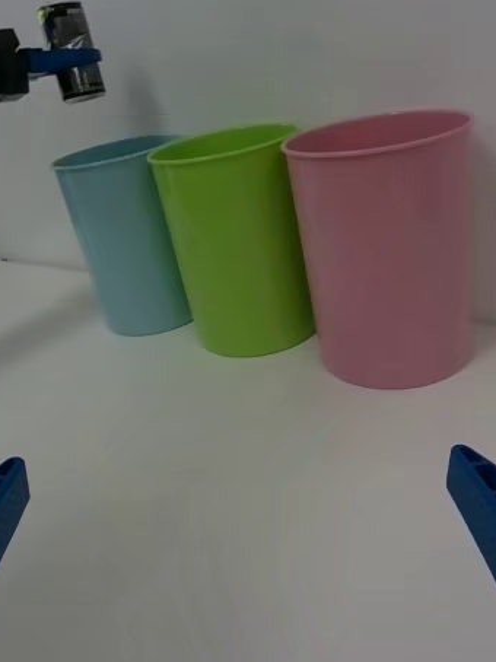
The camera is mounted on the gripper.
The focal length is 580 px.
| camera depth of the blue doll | Blue doll not found |
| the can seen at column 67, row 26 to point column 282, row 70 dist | 0.216 m |
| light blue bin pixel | column 127, row 231 |
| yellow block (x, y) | Not in view |
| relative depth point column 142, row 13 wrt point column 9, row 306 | -0.225 m |
